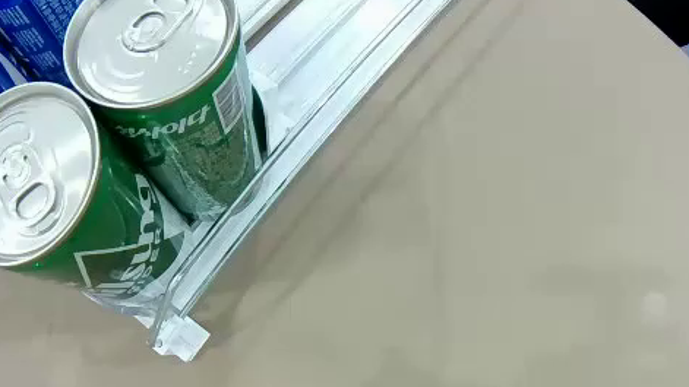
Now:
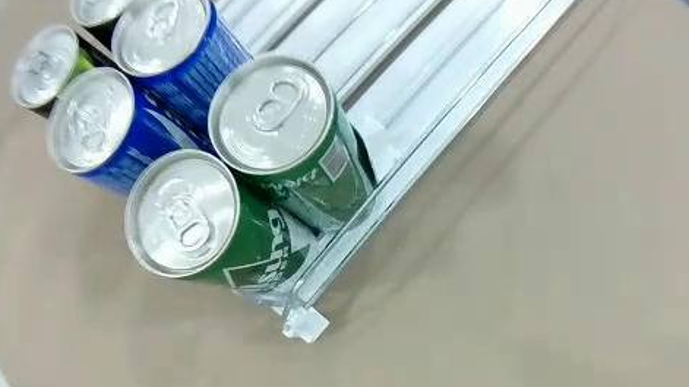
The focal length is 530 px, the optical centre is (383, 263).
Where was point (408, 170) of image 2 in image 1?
[302, 144]
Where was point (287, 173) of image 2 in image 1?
[169, 107]
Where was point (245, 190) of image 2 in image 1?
[107, 140]
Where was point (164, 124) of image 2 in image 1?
[5, 68]
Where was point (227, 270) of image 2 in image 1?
[80, 256]
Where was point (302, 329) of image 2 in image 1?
[176, 344]
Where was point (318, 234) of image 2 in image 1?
[192, 222]
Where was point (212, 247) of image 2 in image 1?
[59, 219]
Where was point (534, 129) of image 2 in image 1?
[444, 99]
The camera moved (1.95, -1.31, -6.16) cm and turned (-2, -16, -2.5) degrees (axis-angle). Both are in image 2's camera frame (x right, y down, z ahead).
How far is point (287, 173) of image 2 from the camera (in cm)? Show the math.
In image 1: (169, 107)
Lens distortion: too large to triangulate
Estimated depth: about 20.1 cm
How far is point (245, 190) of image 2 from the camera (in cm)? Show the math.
In image 1: (107, 140)
Lens distortion: too large to triangulate
Estimated depth: about 20.8 cm
